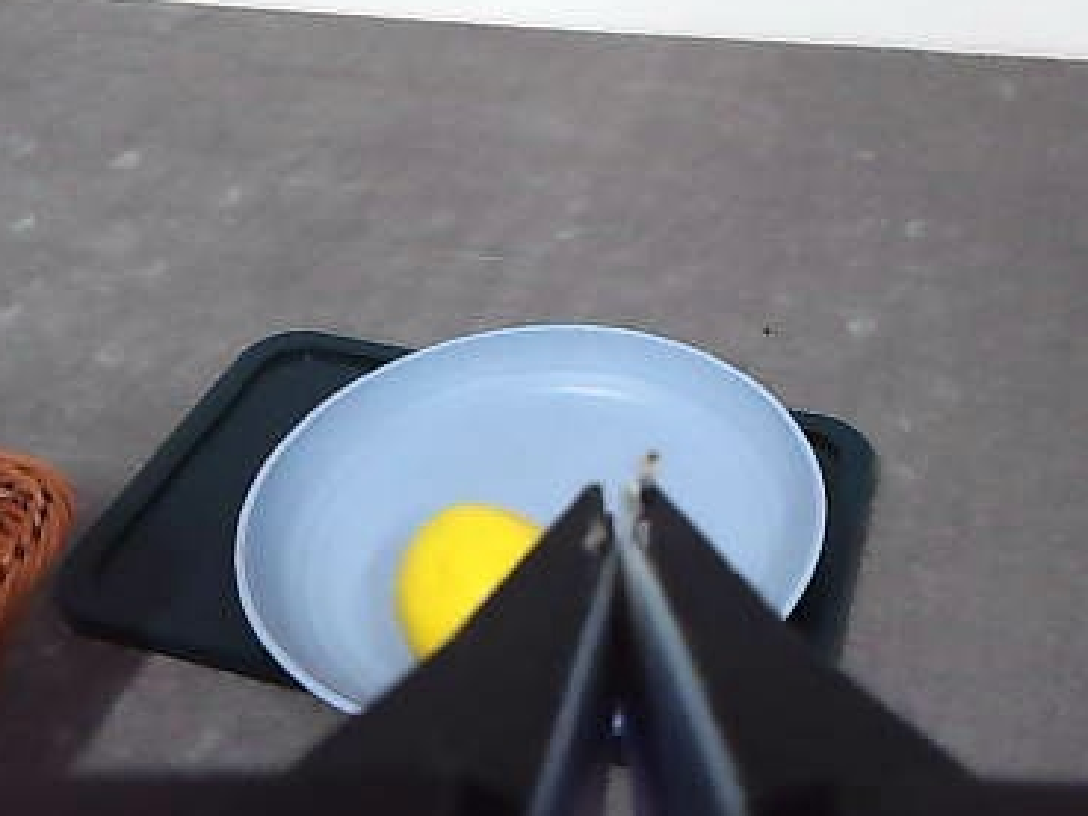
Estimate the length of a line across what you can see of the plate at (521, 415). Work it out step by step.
Real span ≈ 19.9 cm
Opposite edges: (235, 564), (803, 434)
Apparent span = √((803 − 235)² + (564 − 434)²) = 583 px
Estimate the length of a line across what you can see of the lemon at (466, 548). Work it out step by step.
Real span ≈ 4.3 cm
Opposite edges: (402, 619), (502, 510)
Apparent span = √((502 − 402)² + (619 − 510)²) = 148 px
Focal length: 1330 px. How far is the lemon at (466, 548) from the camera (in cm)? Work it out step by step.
Depth = focal length × real span ÷ apparent span = 1330 × 4.3 ÷ 148 = 38.6 cm
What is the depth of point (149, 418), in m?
0.550
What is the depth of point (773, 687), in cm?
9.0
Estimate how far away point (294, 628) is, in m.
0.429
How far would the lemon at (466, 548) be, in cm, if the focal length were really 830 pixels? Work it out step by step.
Depth = focal length × real span ÷ apparent span = 830 × 4.3 ÷ 148 = 24.1 cm
